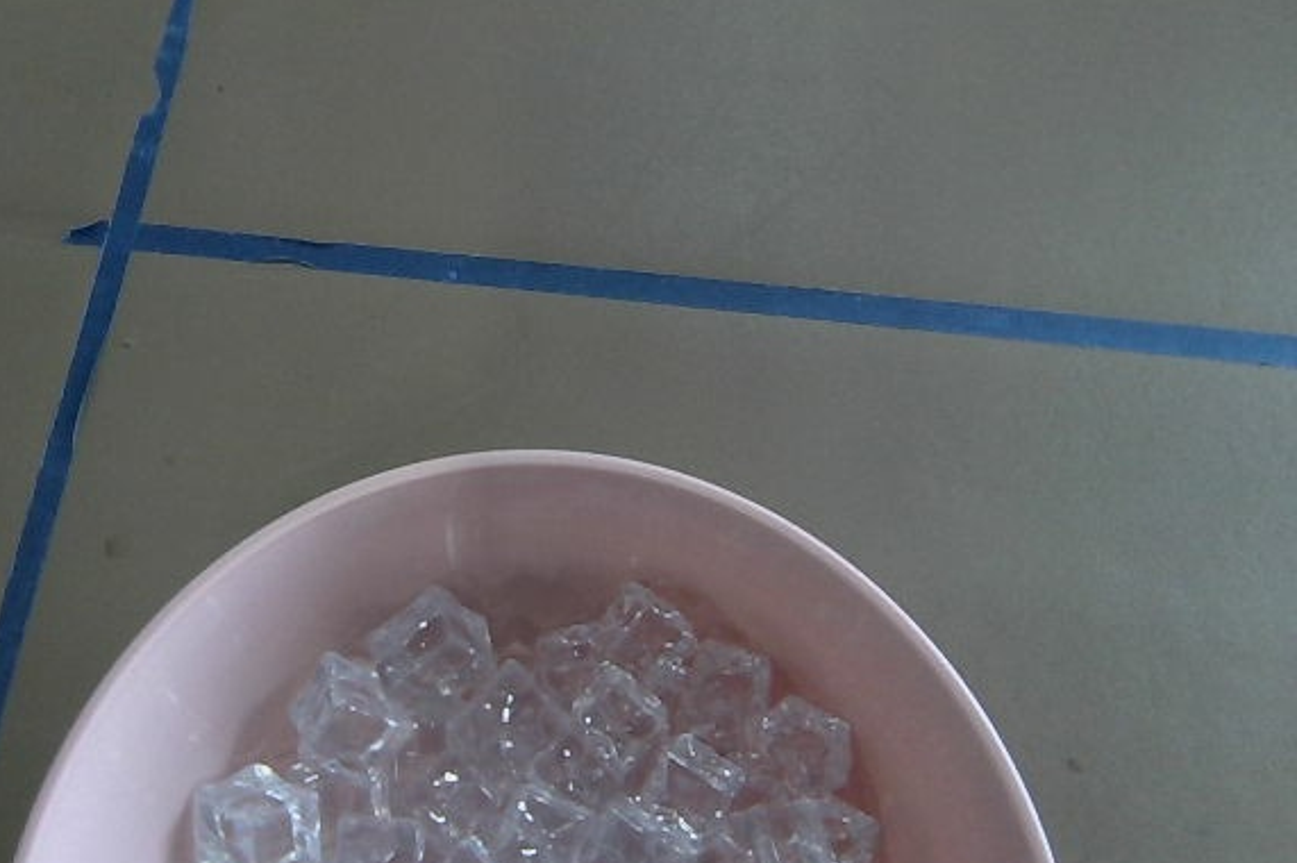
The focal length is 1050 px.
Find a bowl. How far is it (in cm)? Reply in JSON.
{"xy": [528, 532], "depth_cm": 24.5}
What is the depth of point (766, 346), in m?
0.323
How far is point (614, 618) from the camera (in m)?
0.268
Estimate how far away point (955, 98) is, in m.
0.341
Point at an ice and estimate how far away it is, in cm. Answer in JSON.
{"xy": [255, 820], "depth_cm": 25.4}
